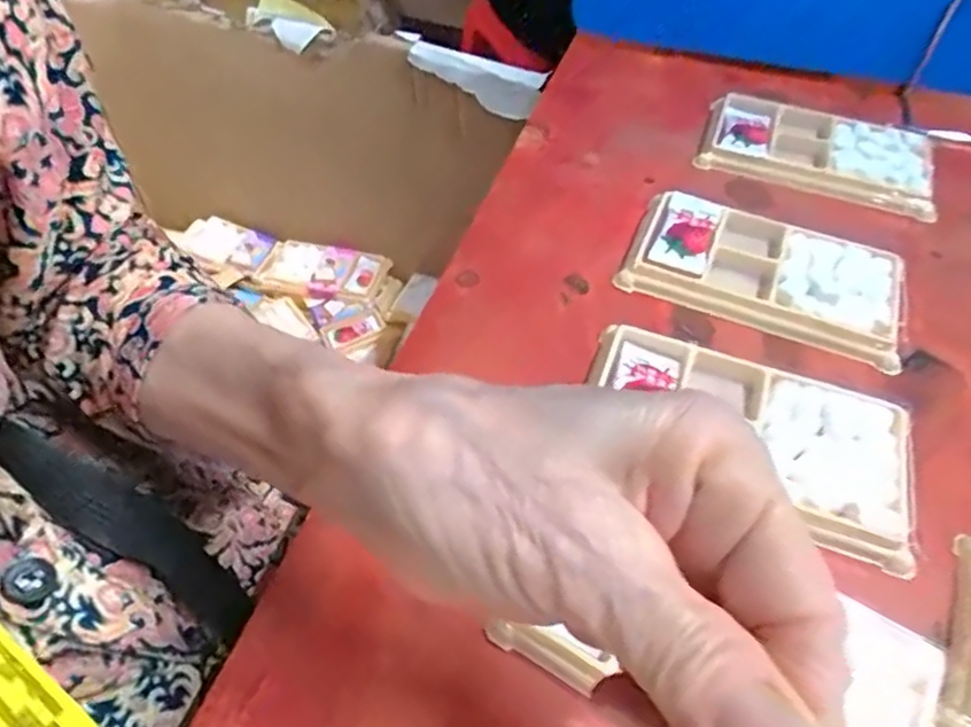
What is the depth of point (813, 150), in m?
0.414
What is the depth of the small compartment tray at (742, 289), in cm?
35.3
